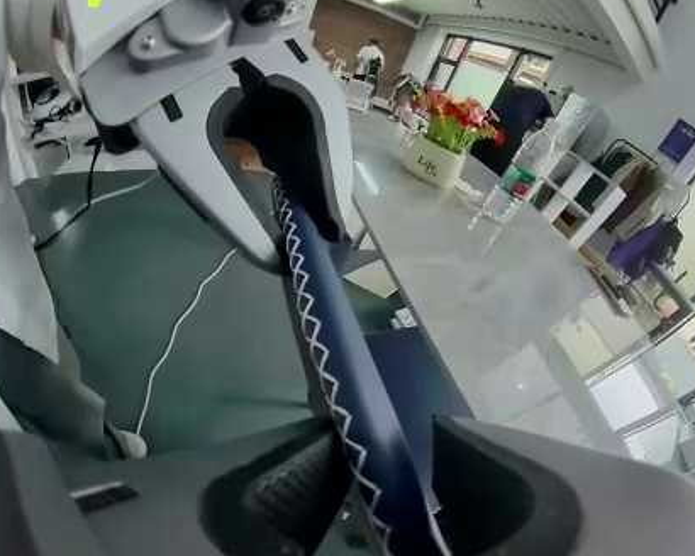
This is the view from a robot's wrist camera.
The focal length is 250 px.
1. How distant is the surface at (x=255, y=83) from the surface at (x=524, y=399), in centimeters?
32.0 cm
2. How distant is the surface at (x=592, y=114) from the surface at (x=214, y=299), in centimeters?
369.7 cm
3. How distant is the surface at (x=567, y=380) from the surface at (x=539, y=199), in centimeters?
244.8 cm
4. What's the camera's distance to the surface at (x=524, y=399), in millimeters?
198 mm
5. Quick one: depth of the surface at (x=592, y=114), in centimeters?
172.2 cm
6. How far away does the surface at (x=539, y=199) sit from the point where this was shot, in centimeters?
193.5 cm
